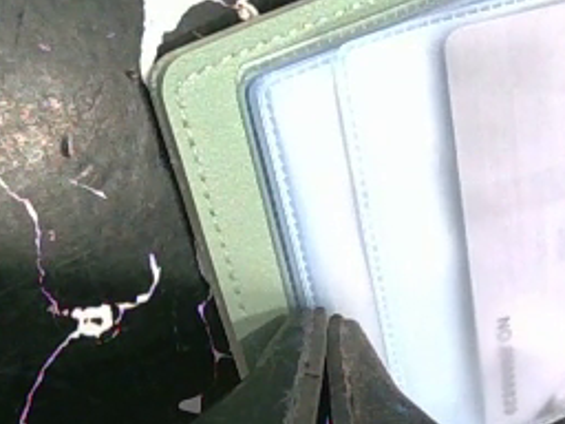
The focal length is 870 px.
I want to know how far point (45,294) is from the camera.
119 mm
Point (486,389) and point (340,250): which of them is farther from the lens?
Point (486,389)
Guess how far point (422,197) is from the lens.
146 mm
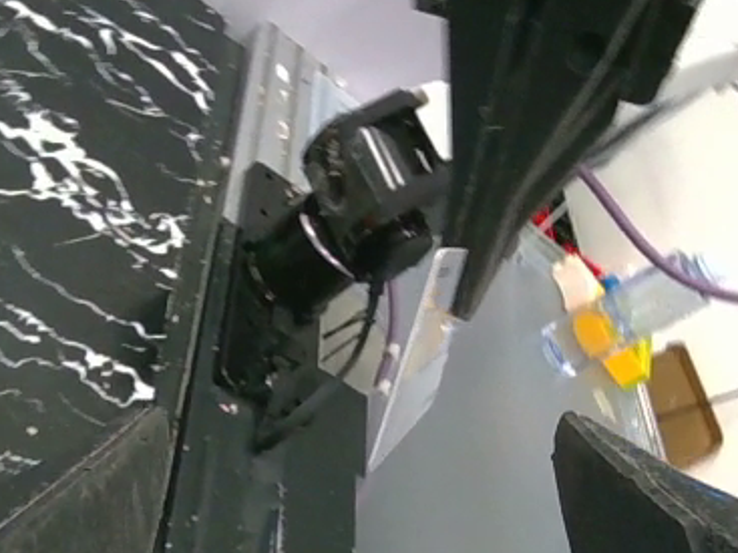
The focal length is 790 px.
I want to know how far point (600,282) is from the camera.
915 mm
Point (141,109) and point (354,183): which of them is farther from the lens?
Point (141,109)
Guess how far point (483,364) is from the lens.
666 mm
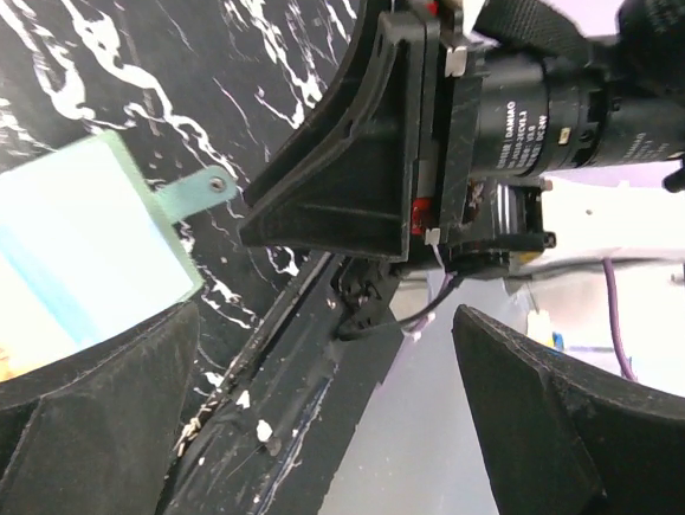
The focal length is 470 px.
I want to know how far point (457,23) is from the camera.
160 mm
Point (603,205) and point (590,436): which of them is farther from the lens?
Point (603,205)
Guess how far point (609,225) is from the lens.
365 mm
